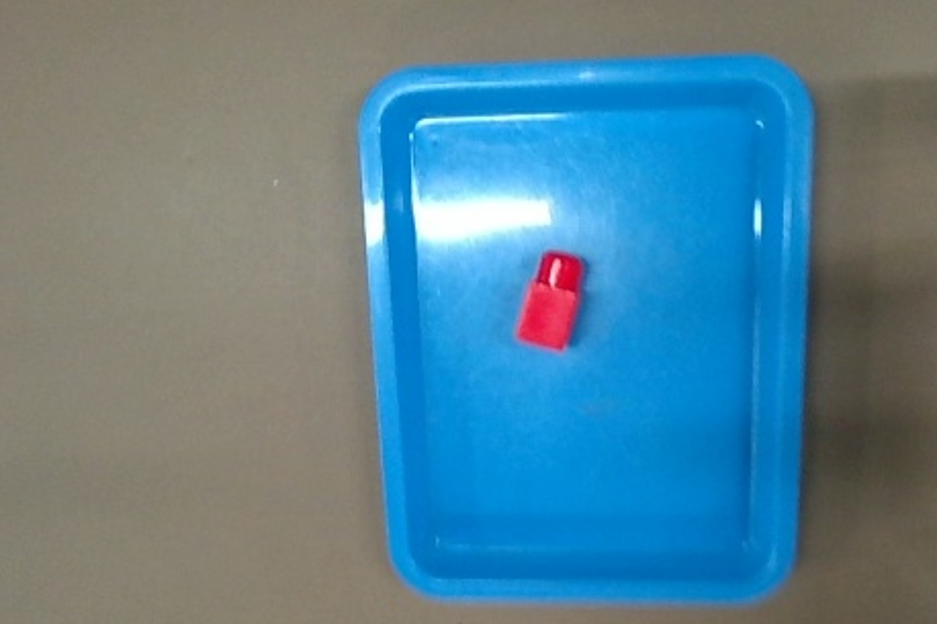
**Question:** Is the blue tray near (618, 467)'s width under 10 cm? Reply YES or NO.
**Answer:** NO

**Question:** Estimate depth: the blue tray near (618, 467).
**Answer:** Around 53 cm

